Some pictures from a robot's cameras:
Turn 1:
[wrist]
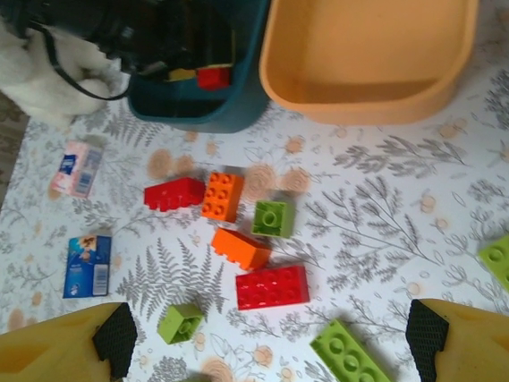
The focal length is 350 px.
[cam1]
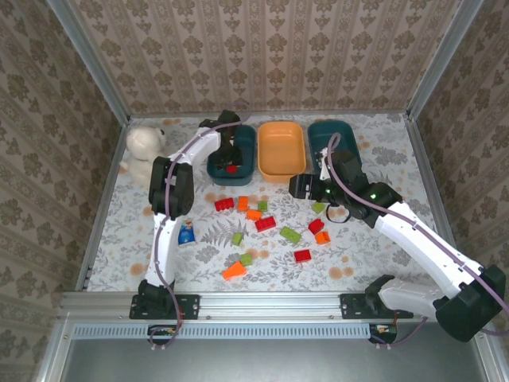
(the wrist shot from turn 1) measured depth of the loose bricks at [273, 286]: 0.305 m
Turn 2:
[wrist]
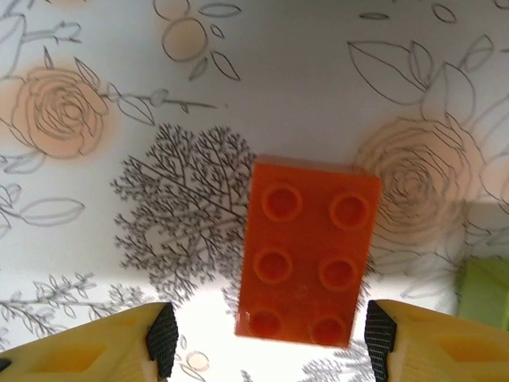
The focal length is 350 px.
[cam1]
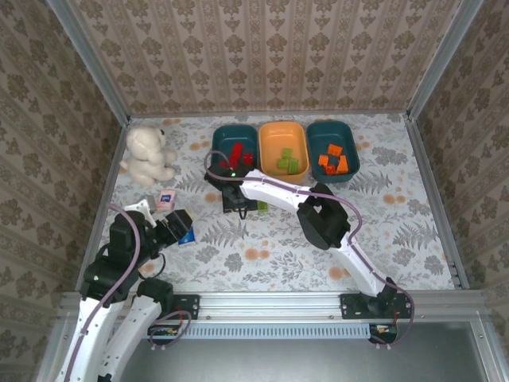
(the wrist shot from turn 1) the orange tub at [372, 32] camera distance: 0.325 m
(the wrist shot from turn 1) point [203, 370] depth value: 0.344 m
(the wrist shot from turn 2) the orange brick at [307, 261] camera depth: 0.088 m
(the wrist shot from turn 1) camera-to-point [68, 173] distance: 0.485 m
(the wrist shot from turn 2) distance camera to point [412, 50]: 0.094 m
